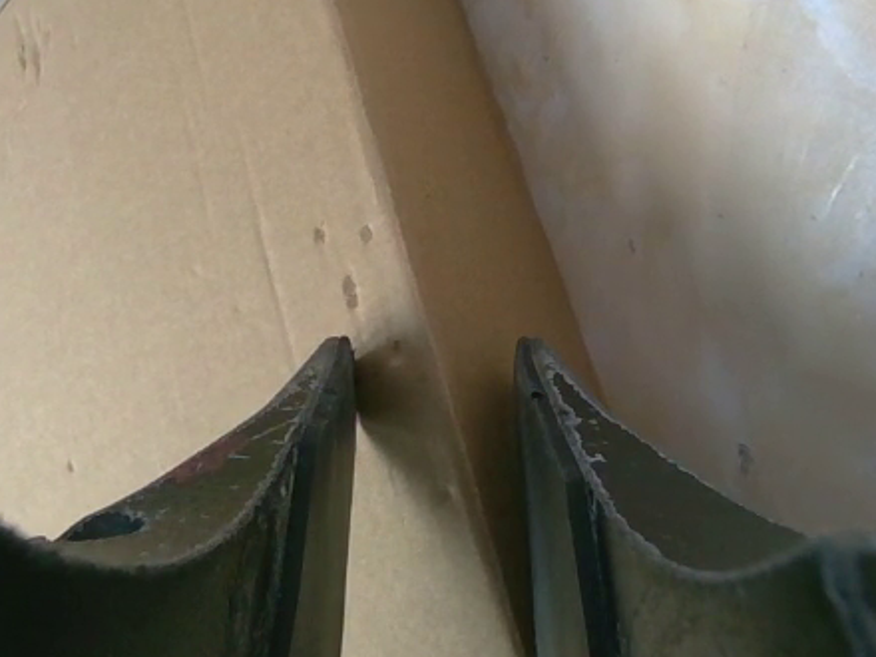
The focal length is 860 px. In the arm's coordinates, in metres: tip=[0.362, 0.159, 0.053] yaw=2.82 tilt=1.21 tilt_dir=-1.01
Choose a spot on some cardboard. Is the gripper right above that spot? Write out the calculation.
Cardboard: at (200, 182)
Where the gripper would land: (472, 352)
Error right in the picture ≈ -0.063 m
Error up in the picture ≈ 0.023 m
Picture right, in the arm's axes = (cos(yaw), sin(yaw)) = (cos(2.82), sin(2.82)) = (-0.949, 0.316)
Picture up, in the arm's axes = (-sin(yaw), cos(yaw)) = (-0.316, -0.949)
Move = error right × picture right + error up × picture up = -0.063 × (-0.949, 0.316) + 0.023 × (-0.316, -0.949) = (0.053, -0.042) m
Goal = tip + move = (0.362, 0.159) + (0.053, -0.042) = (0.415, 0.117) m
Distance to move = √(0.053² + (-0.042)²) = 0.068 m
Lined up (within 0.02 m)? 0.068 ≥ 0.02, so no
